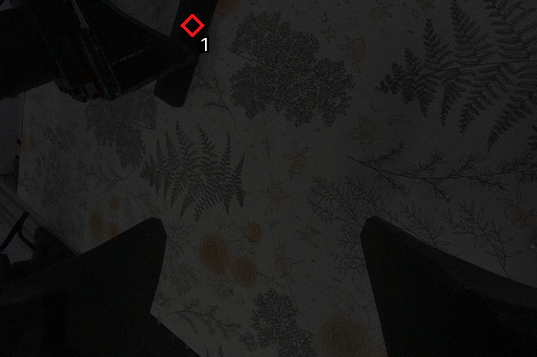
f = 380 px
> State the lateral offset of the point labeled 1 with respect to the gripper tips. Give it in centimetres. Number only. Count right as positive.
-6.8
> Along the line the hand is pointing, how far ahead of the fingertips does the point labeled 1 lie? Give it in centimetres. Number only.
25.8
